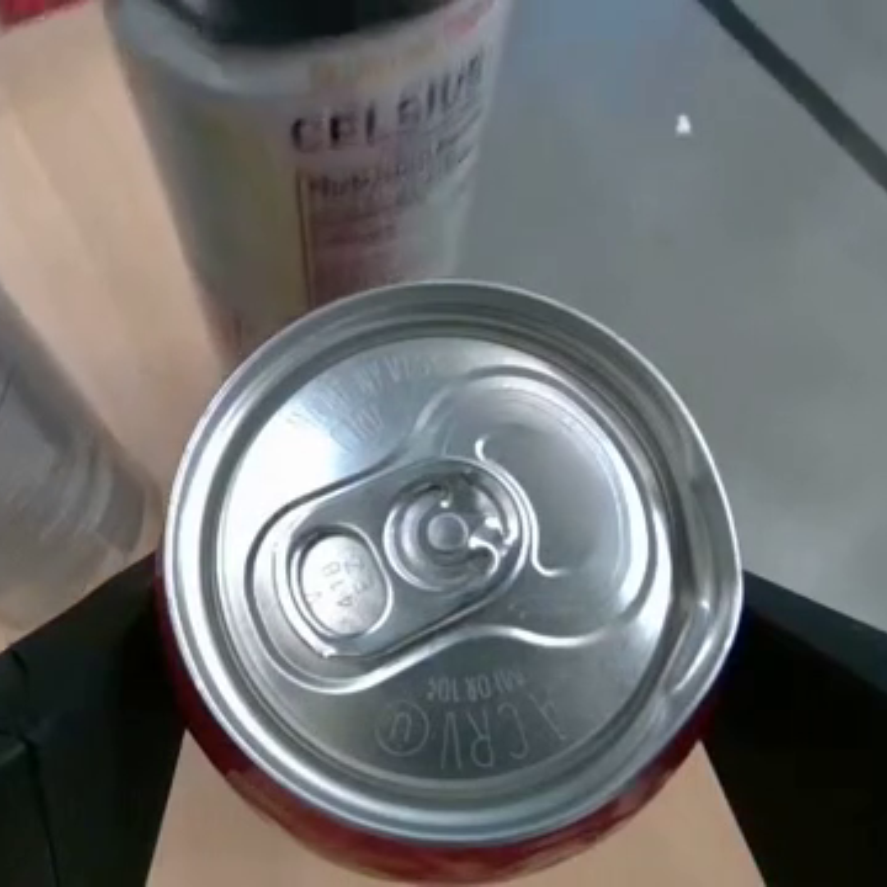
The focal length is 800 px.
### Suppose someone at the camera is told the white can at (319, 121) is rightward of the canned beverage at (454, 580). Were they told the truth?
no

### Using only one horizontal arrow key, which one, left or right, walks a crosshair from the canned beverage at (454, 580) onto the white can at (319, 121)?
left

